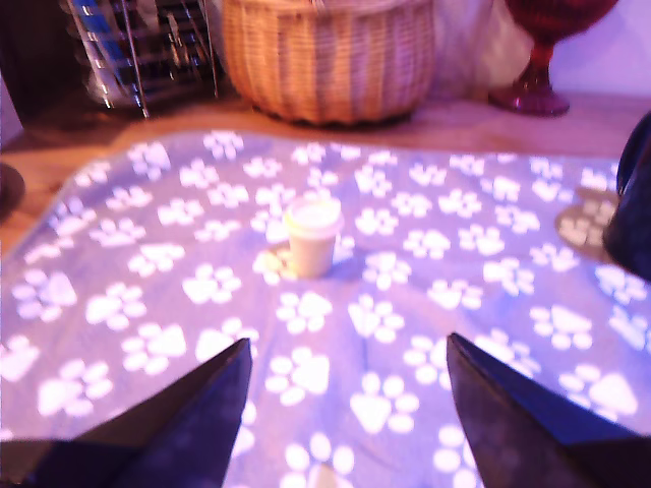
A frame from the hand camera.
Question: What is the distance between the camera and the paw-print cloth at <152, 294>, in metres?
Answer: 0.271 metres

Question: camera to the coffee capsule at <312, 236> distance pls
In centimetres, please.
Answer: 26.0 centimetres

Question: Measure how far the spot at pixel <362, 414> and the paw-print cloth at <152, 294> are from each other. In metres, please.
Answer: 0.143 metres

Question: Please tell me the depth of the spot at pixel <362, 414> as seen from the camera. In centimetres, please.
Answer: 21.2 centimetres

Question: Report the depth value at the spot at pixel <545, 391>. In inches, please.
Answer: 3.6 inches

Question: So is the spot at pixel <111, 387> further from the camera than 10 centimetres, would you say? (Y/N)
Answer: Y

